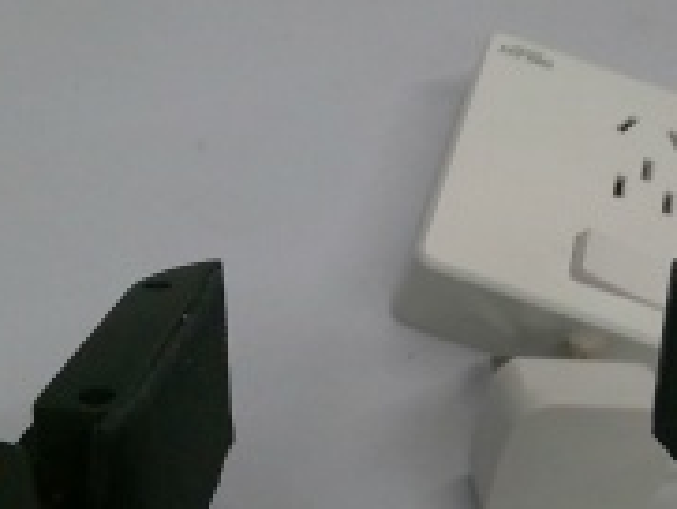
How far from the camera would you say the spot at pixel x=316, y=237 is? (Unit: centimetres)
About 20.8 centimetres.
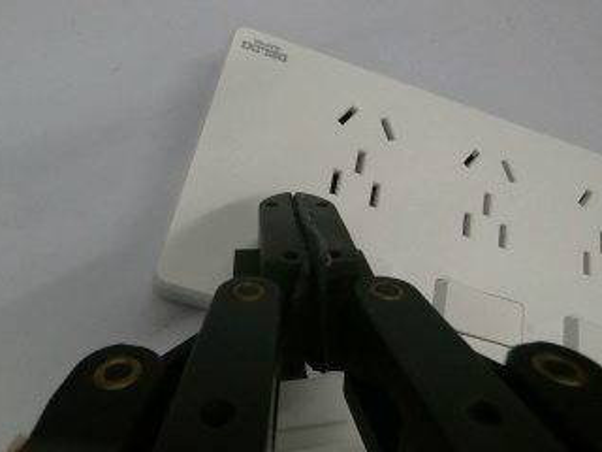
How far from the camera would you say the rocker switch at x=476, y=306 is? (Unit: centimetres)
About 12.3 centimetres.
